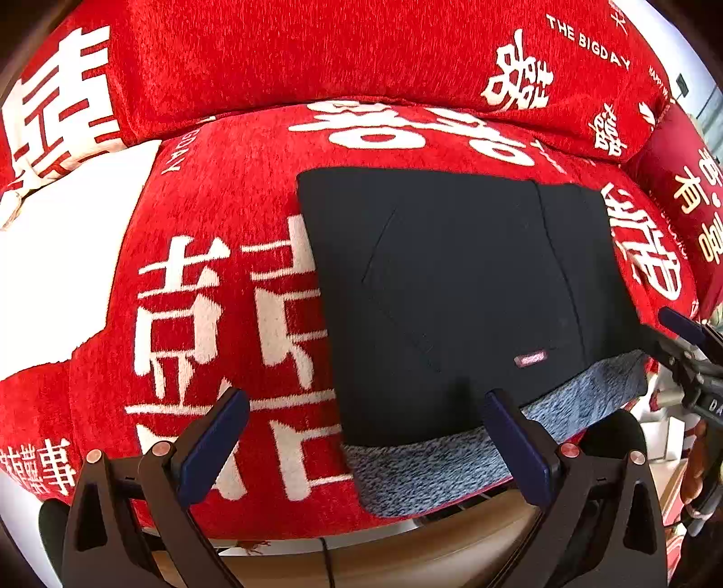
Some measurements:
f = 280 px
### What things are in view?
Red patterned covers, a dark fabric item, a cushion, gripper jaws

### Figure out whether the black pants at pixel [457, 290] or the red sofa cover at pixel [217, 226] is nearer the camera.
the black pants

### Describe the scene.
A black fabric item with a speckled grey band and a small red tag lies on a red cover decorated with large pale Chinese characters. Dark gripper jaws reach in from the bottom, and part of another gripper with a hand near it shows at the right edge.

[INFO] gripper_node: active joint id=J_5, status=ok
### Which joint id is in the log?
The joint id in the log is J_5.

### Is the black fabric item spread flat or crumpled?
Spread flat

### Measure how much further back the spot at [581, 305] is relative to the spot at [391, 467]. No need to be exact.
4 cm

